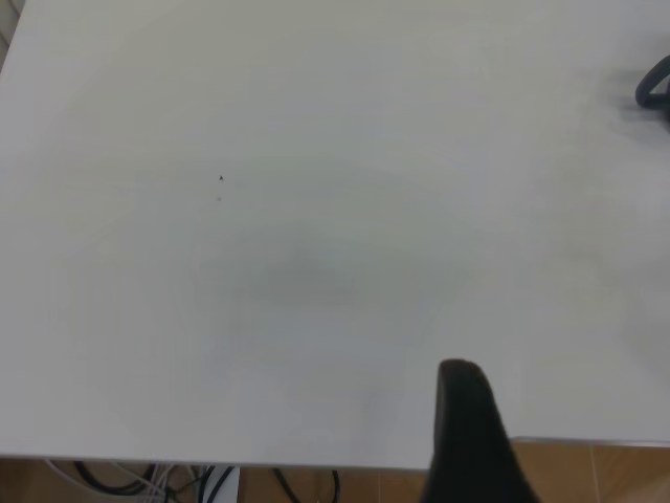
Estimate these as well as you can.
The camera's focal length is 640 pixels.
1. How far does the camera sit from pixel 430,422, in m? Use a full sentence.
Pixel 430,422 sits 0.100 m from the camera.
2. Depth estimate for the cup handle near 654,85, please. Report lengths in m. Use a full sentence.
Measured from the camera, the cup handle near 654,85 is 0.550 m away.
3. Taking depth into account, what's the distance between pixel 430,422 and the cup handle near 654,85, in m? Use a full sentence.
distance from pixel 430,422 to the cup handle near 654,85 is roughly 0.544 m
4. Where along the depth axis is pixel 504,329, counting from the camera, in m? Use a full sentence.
By my estimate, pixel 504,329 is 0.496 m from the camera.
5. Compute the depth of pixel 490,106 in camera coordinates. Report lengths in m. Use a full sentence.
Measured from the camera, pixel 490,106 is 0.590 m away.
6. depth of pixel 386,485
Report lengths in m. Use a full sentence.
The scene depth at pixel 386,485 is 1.405 m.
